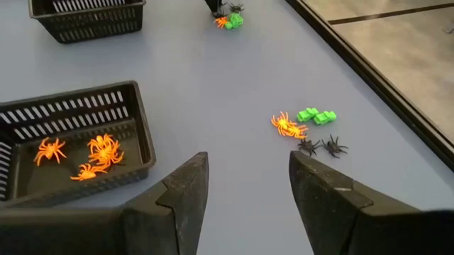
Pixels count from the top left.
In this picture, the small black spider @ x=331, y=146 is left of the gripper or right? right
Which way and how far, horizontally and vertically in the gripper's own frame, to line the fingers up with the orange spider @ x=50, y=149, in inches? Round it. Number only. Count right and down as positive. (-8, 2)
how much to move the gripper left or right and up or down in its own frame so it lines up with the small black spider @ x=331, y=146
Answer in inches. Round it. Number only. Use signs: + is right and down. (5, 3)
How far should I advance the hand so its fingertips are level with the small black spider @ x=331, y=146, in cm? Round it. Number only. 18
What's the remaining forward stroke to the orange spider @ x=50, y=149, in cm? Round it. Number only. 13
